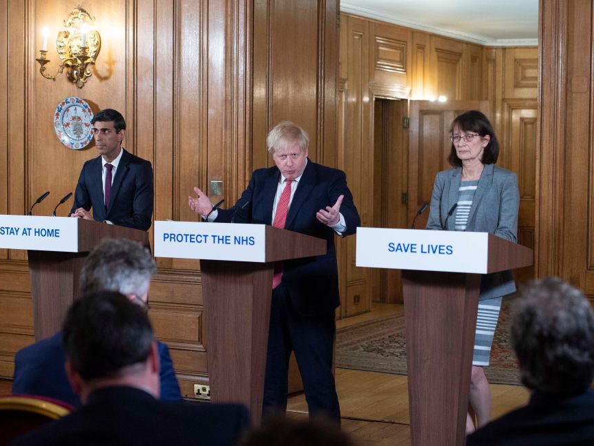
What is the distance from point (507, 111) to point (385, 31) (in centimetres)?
248

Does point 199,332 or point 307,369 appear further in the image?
point 199,332

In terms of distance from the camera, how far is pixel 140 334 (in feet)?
4.84

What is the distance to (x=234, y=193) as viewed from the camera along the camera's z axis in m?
5.17

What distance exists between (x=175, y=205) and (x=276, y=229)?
7.14ft

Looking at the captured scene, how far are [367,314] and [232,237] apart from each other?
629cm

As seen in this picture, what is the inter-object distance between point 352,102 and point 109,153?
4940 mm

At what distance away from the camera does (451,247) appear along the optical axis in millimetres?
2835

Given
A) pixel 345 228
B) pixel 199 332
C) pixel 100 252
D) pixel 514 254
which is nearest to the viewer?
pixel 100 252

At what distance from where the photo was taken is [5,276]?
595 centimetres

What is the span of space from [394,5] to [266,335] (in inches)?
255

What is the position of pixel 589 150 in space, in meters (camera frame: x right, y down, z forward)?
(1.63, -0.41, 4.70)

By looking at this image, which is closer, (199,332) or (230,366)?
(230,366)

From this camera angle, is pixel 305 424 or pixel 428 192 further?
pixel 428 192

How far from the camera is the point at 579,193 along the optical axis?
4.72 m

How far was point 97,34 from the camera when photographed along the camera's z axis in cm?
562

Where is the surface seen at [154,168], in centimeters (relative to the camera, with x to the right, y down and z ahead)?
(-92, -35, 543)

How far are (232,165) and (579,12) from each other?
221 cm

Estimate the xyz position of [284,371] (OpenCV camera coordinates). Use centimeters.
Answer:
(-6, 72, 405)

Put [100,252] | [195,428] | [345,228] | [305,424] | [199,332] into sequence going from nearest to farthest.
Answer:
[305,424]
[195,428]
[100,252]
[345,228]
[199,332]

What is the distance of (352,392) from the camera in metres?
5.59

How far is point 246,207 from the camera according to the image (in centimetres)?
408

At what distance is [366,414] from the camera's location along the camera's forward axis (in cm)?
501
